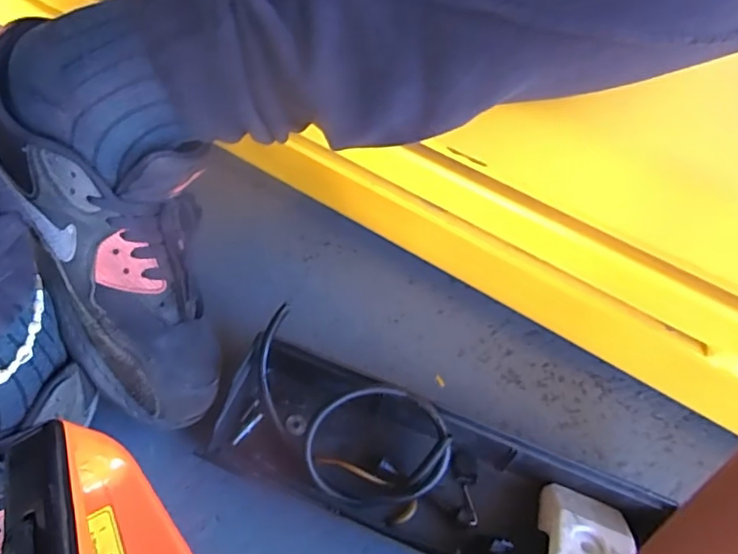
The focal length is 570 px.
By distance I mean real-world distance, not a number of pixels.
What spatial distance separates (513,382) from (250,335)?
0.205 m

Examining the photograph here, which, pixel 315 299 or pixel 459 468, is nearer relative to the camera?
pixel 459 468

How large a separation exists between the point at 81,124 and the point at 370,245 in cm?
26.9

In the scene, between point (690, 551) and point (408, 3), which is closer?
point (690, 551)

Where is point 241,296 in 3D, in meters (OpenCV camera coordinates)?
(-0.108, 0.017, 0.462)

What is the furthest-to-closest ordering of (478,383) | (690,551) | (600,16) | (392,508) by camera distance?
(478,383) → (392,508) → (600,16) → (690,551)

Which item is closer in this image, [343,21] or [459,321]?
[343,21]

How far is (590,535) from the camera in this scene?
36.2 centimetres

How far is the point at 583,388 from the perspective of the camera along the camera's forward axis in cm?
44.8

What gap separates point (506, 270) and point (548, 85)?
0.583ft

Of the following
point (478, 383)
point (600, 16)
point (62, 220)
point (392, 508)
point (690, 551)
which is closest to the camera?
point (690, 551)

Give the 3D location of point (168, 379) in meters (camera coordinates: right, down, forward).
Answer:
(-0.128, 0.065, 0.346)

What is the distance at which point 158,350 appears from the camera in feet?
1.126

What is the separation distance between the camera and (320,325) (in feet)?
1.478

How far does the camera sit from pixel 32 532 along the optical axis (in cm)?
19.9

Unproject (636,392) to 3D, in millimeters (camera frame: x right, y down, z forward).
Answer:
(194, 86, 452)

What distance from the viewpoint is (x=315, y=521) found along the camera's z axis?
37.6 cm

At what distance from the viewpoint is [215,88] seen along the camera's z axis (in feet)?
0.914

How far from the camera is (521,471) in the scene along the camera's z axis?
398mm

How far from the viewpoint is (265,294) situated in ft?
1.529

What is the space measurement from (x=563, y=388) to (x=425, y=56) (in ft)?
0.933

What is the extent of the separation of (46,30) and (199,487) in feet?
0.961

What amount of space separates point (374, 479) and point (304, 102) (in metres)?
0.245
